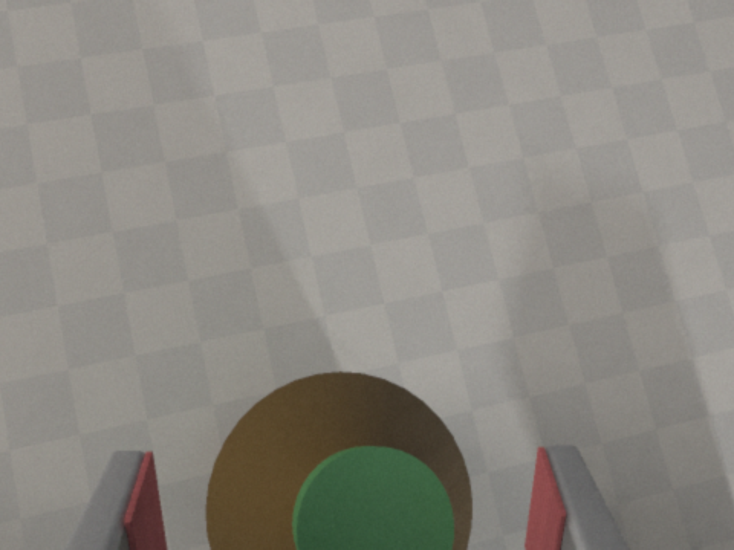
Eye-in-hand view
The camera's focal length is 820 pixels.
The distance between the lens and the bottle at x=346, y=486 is 6.1 inches.
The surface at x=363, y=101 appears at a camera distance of 14.1 inches.
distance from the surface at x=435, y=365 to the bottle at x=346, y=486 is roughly 7.5 inches
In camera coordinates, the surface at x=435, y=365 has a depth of 13.4 inches.
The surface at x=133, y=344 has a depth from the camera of 12.8 inches.
